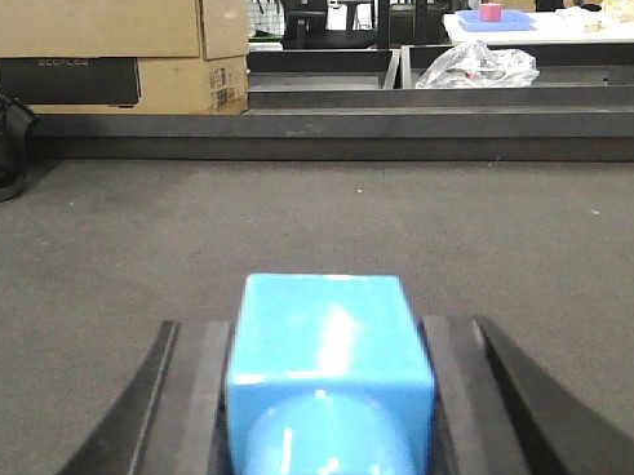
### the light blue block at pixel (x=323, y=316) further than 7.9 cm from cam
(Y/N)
Y

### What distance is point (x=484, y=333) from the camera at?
10.4 cm

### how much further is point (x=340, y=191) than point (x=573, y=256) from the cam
17.6 cm

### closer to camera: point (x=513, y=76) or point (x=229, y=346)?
point (x=229, y=346)

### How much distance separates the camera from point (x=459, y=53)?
156.0 cm

